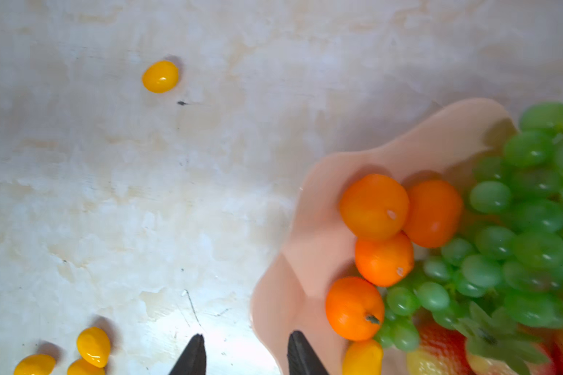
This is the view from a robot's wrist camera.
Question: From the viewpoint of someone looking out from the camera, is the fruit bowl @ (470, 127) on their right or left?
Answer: right

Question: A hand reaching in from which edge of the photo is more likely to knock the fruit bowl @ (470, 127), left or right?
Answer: right

